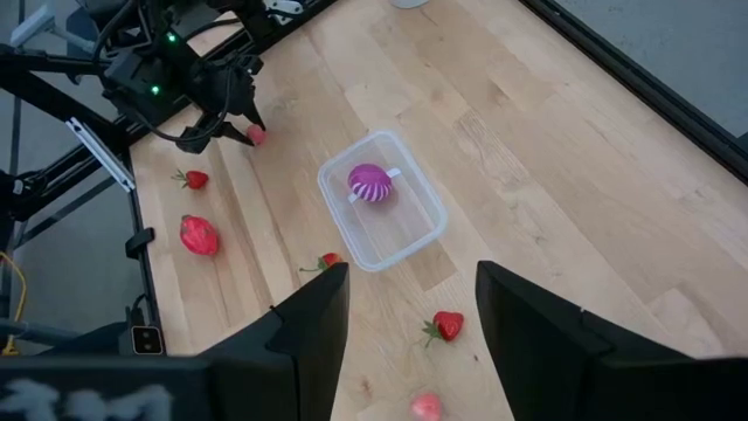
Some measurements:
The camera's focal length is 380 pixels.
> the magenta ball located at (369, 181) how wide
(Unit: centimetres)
5.7 cm
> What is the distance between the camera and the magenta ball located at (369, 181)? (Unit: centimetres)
48.6 cm
